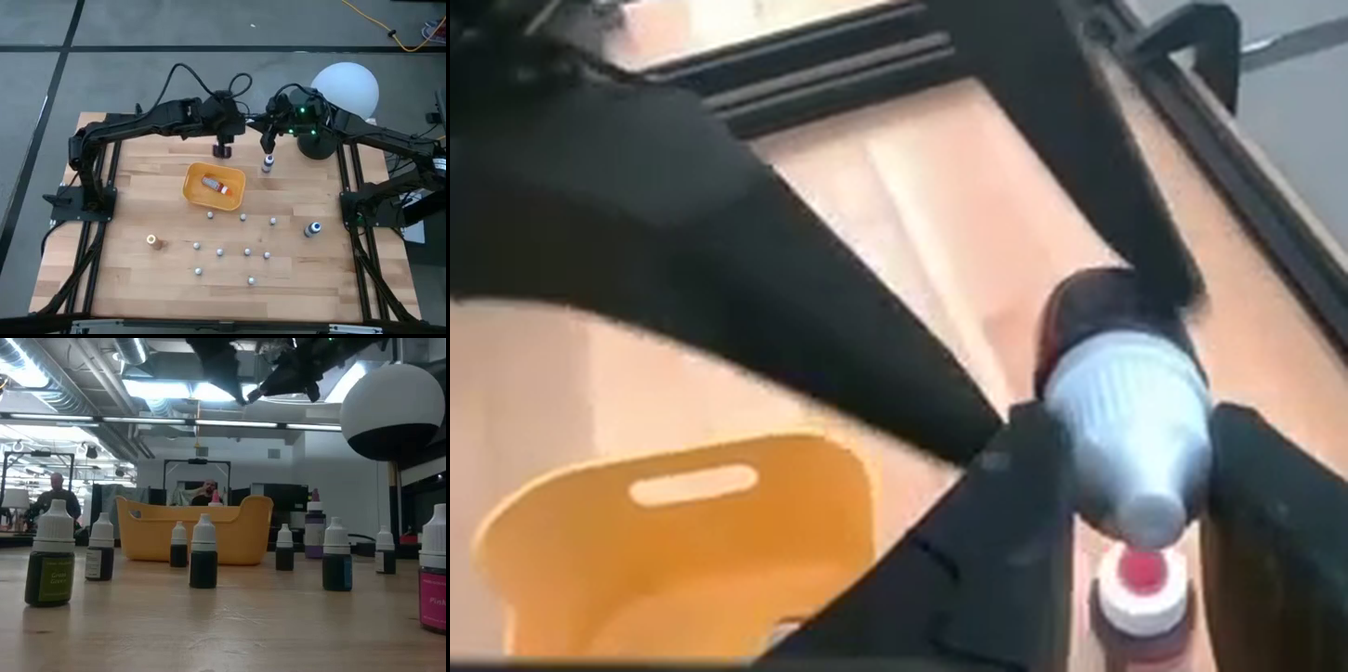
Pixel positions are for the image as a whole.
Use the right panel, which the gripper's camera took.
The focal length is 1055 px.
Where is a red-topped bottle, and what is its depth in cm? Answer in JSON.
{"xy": [1136, 647], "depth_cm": 32.6}
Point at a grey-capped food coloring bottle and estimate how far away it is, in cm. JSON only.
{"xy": [1126, 425], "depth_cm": 10.4}
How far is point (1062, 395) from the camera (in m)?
0.11
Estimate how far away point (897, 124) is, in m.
0.64
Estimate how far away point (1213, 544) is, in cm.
10.5
